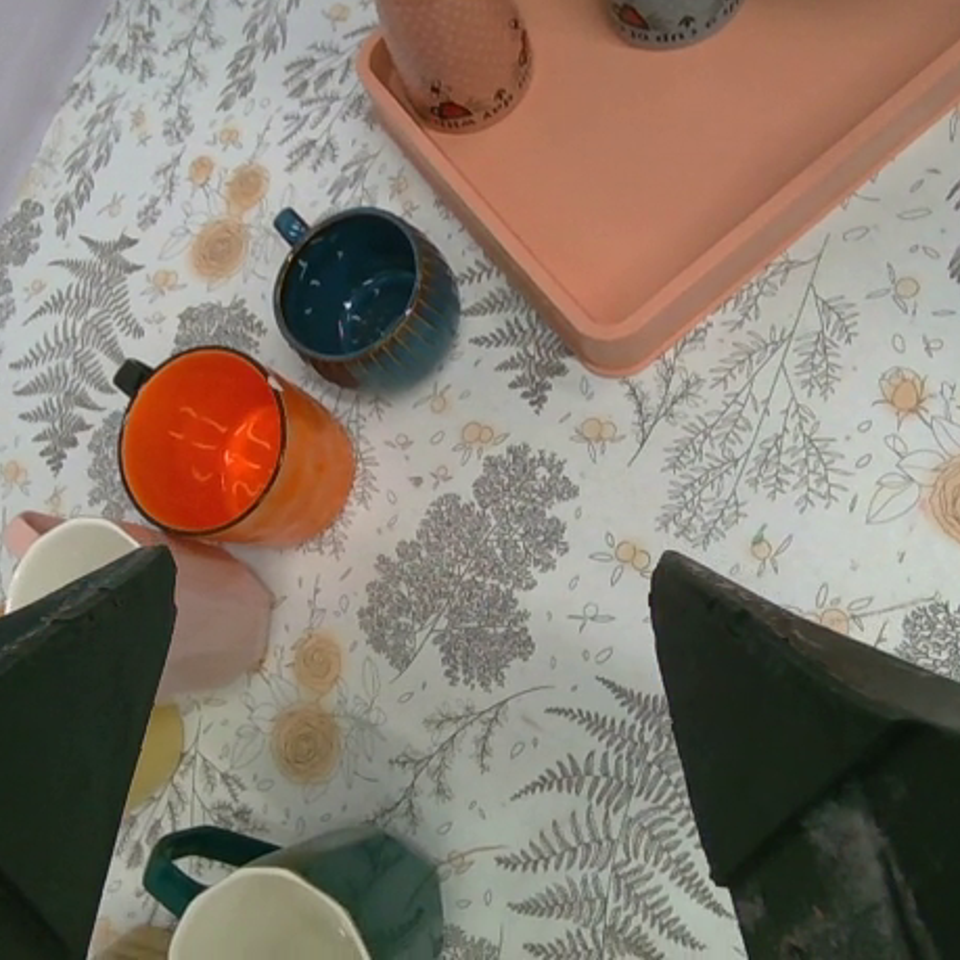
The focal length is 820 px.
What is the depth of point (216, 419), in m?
0.427
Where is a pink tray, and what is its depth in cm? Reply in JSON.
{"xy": [645, 176], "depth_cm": 39.0}
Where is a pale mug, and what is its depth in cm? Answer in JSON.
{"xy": [220, 634], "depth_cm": 36.0}
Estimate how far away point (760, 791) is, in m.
0.101
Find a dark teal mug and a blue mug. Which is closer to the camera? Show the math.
Dark teal mug: at (346, 896), depth ≈ 29.1 cm
Blue mug: at (364, 289), depth ≈ 43.9 cm
Depths: 29.1 < 43.9
Closer: dark teal mug
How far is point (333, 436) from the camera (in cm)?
40.1
